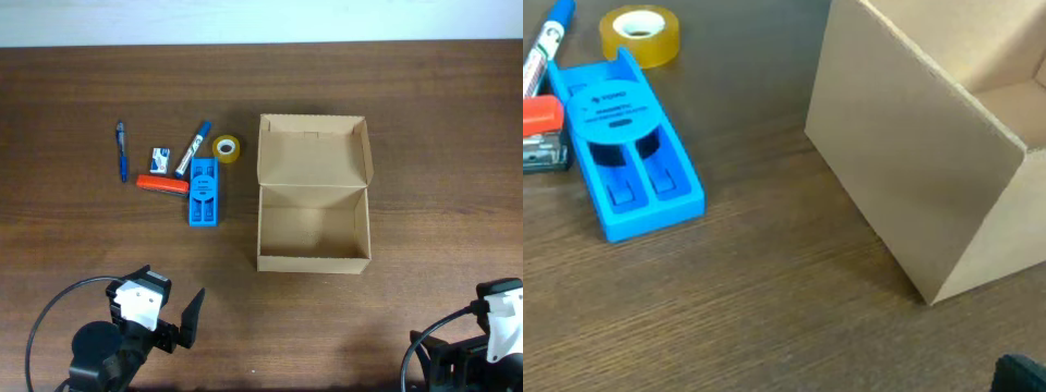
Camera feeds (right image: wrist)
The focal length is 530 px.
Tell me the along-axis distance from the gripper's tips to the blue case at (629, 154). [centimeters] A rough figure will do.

19 cm

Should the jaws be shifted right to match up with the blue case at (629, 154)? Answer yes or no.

no

